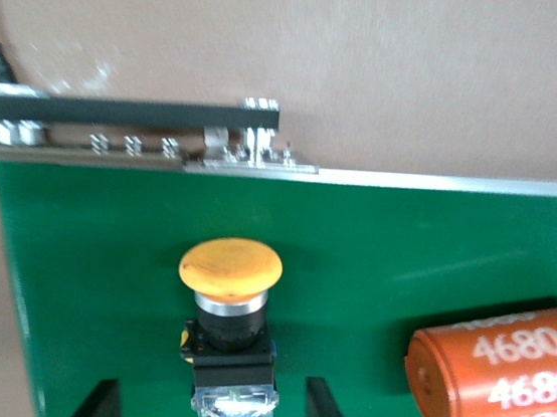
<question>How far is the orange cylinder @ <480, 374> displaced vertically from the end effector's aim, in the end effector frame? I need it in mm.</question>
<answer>Up: 11 mm.</answer>
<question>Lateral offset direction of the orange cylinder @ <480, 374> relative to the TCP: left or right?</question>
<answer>Right.</answer>
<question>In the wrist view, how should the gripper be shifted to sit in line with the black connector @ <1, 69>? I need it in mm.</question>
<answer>Left: 110 mm / up: 148 mm.</answer>
